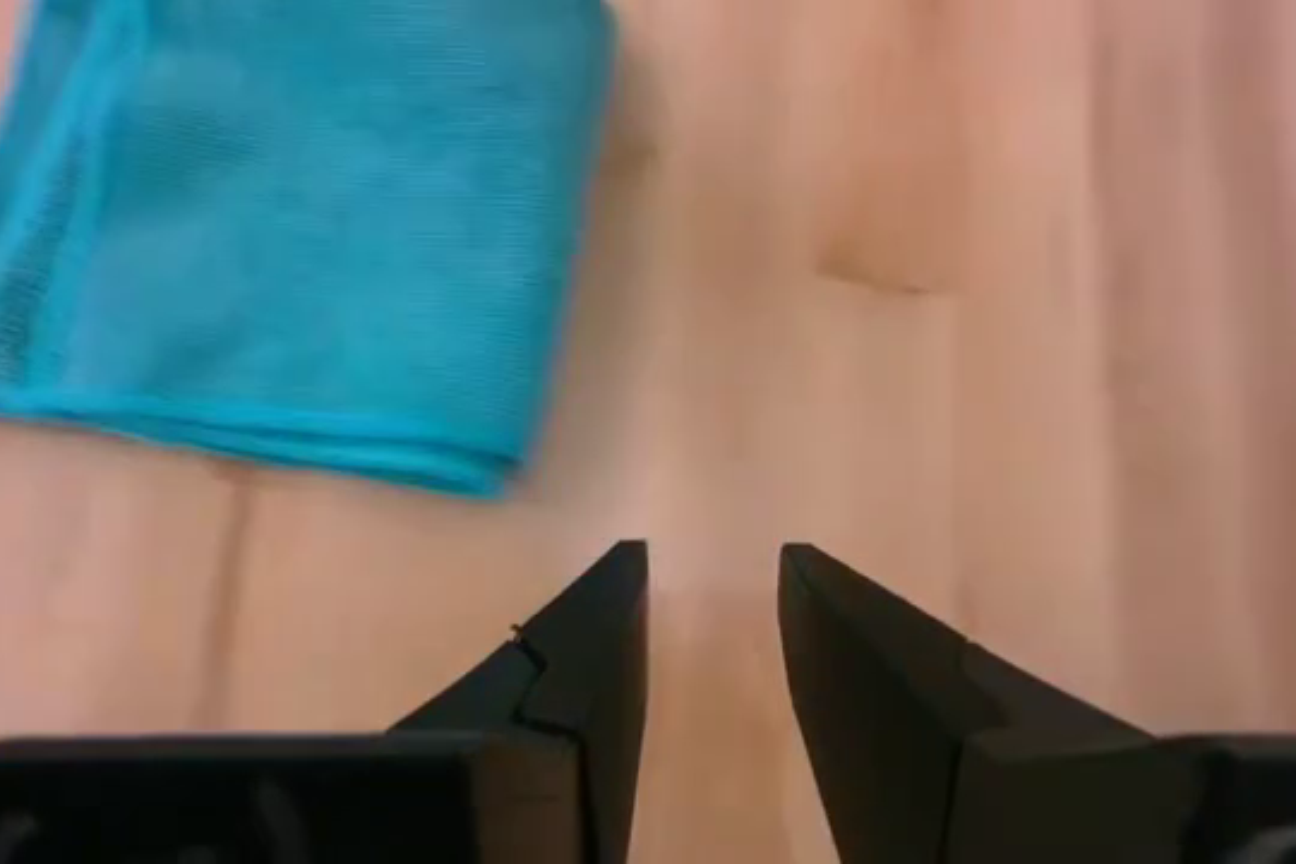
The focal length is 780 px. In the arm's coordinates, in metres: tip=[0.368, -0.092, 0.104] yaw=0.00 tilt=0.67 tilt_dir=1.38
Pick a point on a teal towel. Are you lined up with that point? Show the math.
Teal towel: at (241, 267)
Spot straight below the gripper: (631, 624)
Error right in the picture ≈ -0.102 m
Error up in the picture ≈ 0.084 m
Picture right, in the arm's axes = (cos(yaw), sin(yaw)) = (cos(0.00), sin(0.00)) = (1.000, 0.000)
Picture up, in the arm's axes = (-sin(yaw), cos(yaw)) = (0.000, 1.000)
Move = error right · picture right + error up · picture up = -0.102 · (1.000, 0.000) + 0.084 · (0.000, 1.000) = (-0.102, 0.084) m
Target = tip + move = (0.368, -0.092) + (-0.102, 0.084) = (0.266, -0.008) m
Length of the move = √((-0.102)² + 0.084²) = 0.132 m
Lined up (within 0.02 m)? 0.132 ≥ 0.02, so no
